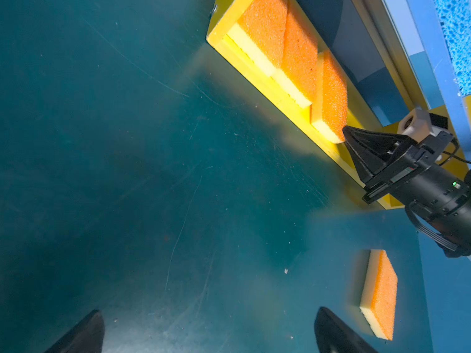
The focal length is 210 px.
* **the orange sponge at (329, 108) separation from fingertips:** 0.299 meters
* **hand-frame displacement to the blue sponge at (452, 3):** Right 0.179 meters, up 0.135 meters and forward 0.132 meters
